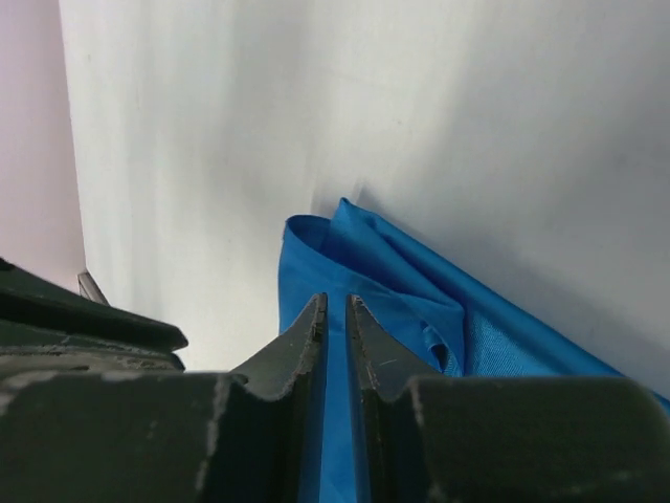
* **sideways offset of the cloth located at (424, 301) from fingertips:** Right by 3.8 centimetres
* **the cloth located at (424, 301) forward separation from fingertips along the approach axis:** 0.9 centimetres
